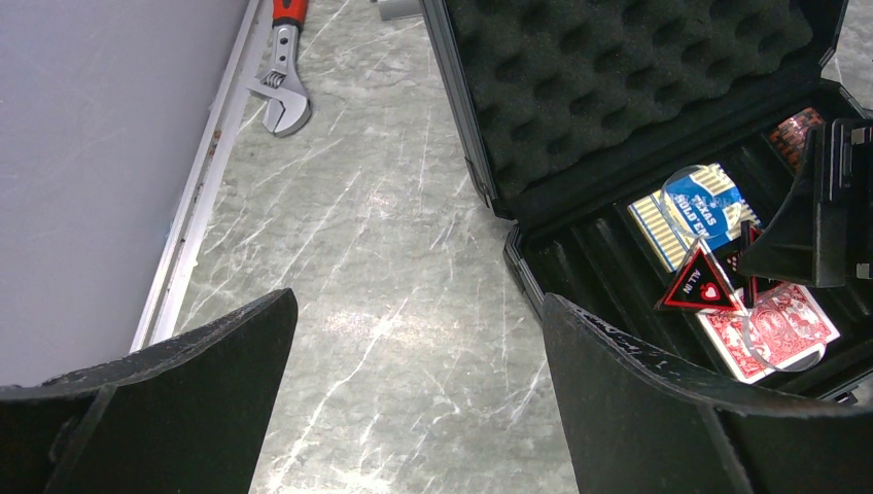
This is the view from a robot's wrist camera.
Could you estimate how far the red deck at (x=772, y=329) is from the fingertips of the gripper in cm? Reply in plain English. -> Distance is 33.6 centimeters.
